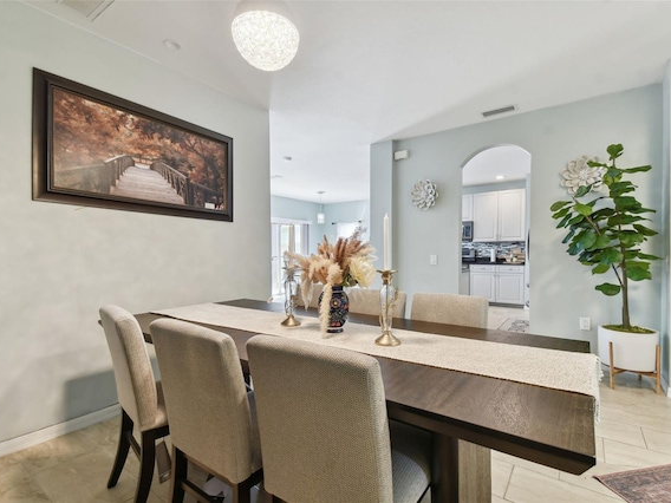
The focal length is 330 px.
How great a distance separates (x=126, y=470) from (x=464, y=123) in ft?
13.1

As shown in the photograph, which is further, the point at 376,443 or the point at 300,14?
the point at 300,14

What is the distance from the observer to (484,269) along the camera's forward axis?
6633 millimetres

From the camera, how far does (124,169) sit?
237 centimetres

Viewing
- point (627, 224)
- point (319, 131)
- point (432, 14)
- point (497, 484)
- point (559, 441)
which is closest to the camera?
point (559, 441)

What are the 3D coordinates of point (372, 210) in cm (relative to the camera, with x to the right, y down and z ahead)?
(48, -52, 425)

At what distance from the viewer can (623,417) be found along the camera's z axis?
7.20ft

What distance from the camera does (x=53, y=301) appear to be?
6.78 ft

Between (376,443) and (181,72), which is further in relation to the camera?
(181,72)

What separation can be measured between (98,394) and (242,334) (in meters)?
1.47

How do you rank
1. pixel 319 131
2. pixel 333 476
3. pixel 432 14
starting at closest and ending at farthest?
pixel 333 476
pixel 432 14
pixel 319 131

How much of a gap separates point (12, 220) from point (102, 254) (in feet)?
1.57

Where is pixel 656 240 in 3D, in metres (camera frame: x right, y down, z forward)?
(2.65, -0.09, 2.70)

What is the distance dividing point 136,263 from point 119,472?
1.34m

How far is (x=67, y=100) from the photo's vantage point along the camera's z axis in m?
2.12

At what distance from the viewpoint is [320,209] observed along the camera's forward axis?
960 cm

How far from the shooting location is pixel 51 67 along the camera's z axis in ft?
6.77

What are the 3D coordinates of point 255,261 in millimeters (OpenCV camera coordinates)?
(-789, 100, 3322)

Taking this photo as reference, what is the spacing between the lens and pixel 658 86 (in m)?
2.72

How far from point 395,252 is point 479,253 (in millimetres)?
3751

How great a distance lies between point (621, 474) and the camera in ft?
5.38

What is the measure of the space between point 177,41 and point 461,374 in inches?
106

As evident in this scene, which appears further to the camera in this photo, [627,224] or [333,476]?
[627,224]
